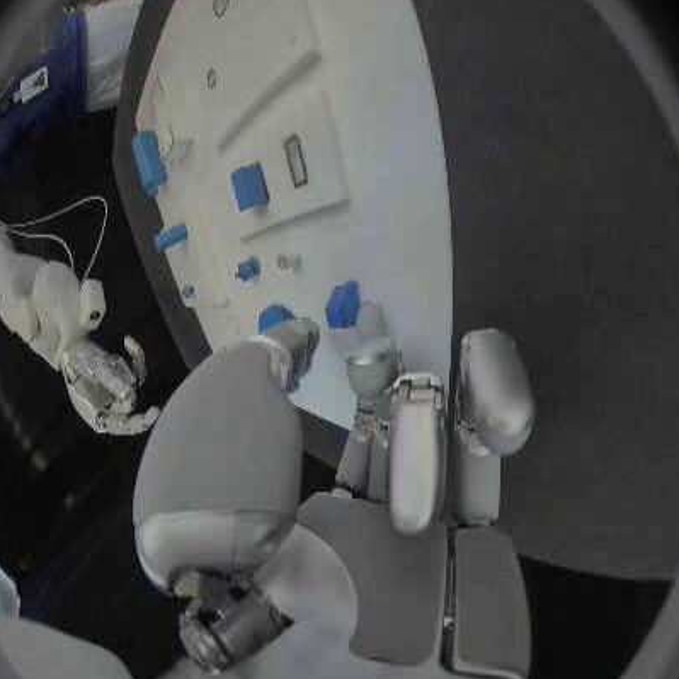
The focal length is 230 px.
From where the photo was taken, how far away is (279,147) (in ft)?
0.392

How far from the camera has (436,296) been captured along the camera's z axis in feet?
0.392

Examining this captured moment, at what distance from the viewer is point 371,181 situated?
0.110 metres

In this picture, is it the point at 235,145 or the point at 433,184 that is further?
the point at 235,145

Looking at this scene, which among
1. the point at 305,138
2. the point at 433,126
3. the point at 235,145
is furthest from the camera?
the point at 235,145

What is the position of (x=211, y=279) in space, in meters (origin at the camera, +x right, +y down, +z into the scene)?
(-0.149, -0.059, 0.242)

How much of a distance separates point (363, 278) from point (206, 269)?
19.9 cm

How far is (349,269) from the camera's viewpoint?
0.474ft

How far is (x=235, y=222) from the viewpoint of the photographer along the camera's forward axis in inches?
7.13

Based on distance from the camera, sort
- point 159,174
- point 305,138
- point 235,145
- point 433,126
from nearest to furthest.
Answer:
point 433,126, point 305,138, point 235,145, point 159,174

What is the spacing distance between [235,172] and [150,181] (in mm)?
193

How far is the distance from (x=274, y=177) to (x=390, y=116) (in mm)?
78

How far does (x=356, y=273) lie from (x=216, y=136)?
5.63 inches

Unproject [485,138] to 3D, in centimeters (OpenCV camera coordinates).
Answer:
(6.2, -6.9, 7.4)

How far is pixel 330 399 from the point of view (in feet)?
0.728

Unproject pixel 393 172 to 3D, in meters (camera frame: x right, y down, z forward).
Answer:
(0.027, -0.066, 0.102)

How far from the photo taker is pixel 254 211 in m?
0.157

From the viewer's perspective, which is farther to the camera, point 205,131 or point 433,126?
point 205,131

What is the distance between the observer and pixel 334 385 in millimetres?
208

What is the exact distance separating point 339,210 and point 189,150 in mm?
181

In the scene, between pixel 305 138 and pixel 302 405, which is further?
pixel 302 405

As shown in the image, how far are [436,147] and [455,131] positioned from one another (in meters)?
0.010

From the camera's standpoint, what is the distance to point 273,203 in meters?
0.143
